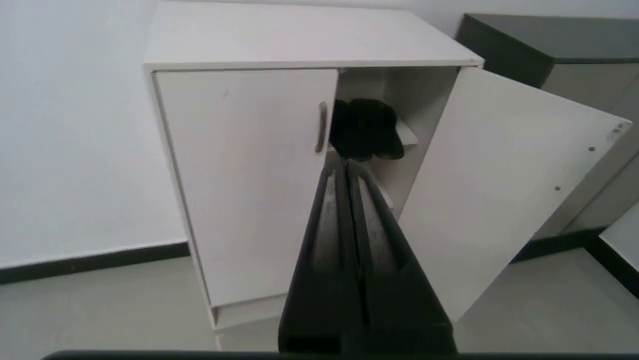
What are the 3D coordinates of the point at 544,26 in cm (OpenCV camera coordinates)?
(49.8, -34.0, 70.6)

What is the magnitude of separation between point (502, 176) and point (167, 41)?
0.56 metres

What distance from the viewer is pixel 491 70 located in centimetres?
67.4

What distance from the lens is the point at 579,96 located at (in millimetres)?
625

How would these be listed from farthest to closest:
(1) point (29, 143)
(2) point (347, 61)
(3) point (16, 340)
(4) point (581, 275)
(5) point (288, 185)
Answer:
(4) point (581, 275) > (3) point (16, 340) > (1) point (29, 143) > (5) point (288, 185) > (2) point (347, 61)

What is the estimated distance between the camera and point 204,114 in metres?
0.42

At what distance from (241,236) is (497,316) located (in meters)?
0.86

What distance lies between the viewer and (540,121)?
0.48 meters

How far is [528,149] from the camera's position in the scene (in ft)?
1.69

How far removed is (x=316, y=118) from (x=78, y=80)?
47.6 cm

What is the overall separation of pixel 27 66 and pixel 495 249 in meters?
0.93

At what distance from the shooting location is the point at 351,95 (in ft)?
2.59

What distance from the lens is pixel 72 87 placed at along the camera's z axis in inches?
24.17

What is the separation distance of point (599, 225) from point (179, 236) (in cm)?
142.0

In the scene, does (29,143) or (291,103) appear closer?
(291,103)

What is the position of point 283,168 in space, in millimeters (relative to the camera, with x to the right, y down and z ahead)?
(-55, -22, 527)

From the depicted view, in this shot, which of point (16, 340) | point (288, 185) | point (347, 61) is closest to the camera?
point (347, 61)

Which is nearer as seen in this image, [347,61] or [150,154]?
[347,61]

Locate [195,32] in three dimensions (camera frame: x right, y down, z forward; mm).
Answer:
(-171, -209, 454)

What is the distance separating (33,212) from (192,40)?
2.213ft

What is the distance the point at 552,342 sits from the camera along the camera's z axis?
96.4 cm

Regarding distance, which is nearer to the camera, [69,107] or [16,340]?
[69,107]

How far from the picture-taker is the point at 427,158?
640mm
